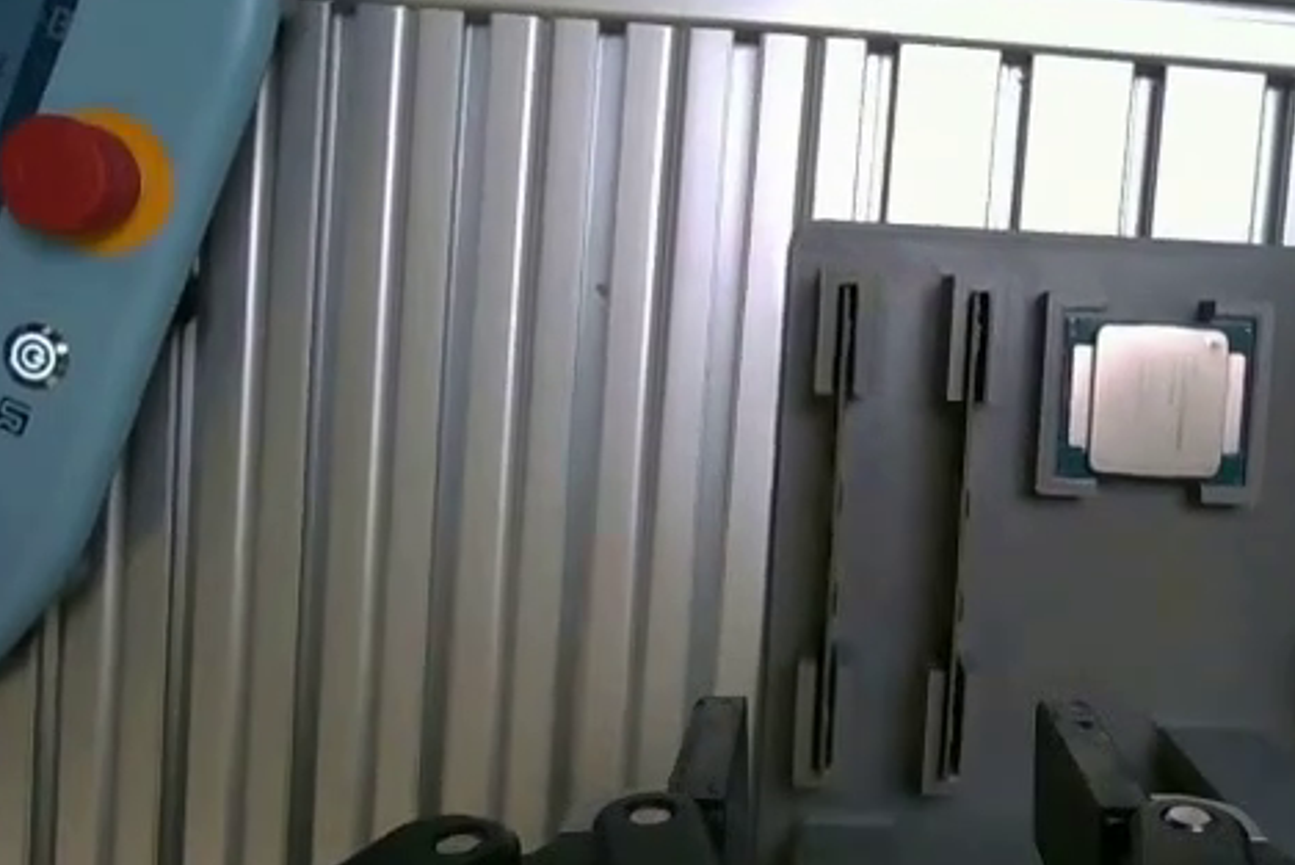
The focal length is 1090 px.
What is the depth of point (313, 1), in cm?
31.9
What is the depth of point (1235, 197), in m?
0.323
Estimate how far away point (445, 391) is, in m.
0.330
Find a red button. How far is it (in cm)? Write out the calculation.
Position in the image: (70, 178)
Edges: (49, 232), (84, 125)
Span in the image = √((84 - 49)² + (232 - 125)²) = 113 px
True span ≈ 2.8 cm
Distance from the camera = focal length · true span / span in the image = 1090 · 2.8 / 113 = 27.0 cm
